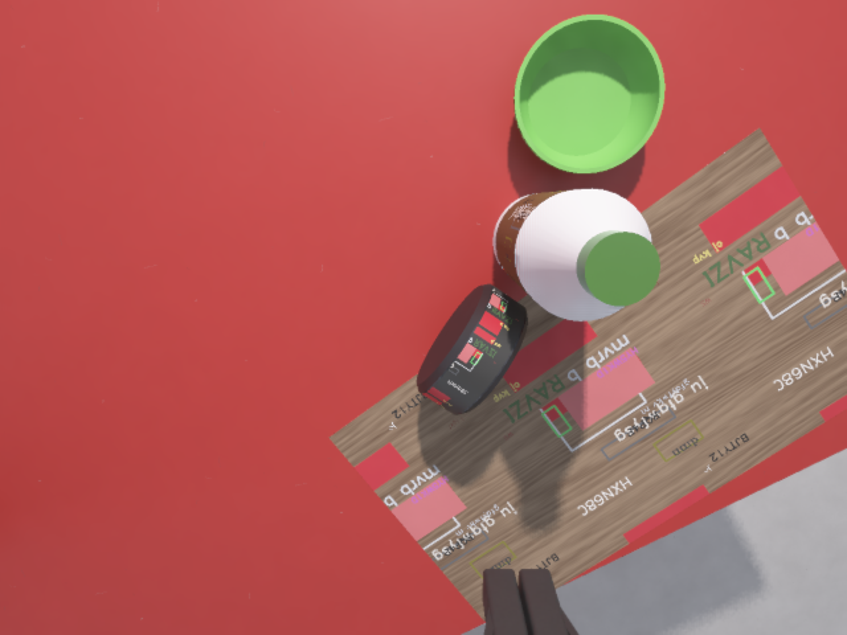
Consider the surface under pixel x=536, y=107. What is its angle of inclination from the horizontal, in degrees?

0°

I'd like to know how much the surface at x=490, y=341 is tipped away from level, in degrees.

24°

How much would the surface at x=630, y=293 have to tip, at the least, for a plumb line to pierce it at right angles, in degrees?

0°

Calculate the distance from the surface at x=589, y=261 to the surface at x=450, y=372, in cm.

12.5 cm

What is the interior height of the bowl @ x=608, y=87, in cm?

2.3 cm

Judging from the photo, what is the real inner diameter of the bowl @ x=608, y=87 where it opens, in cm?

8.7 cm

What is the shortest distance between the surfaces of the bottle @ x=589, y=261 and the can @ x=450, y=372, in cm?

0.9 cm

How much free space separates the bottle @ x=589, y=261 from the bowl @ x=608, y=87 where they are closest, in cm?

1.4 cm

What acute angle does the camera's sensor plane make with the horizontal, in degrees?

12°

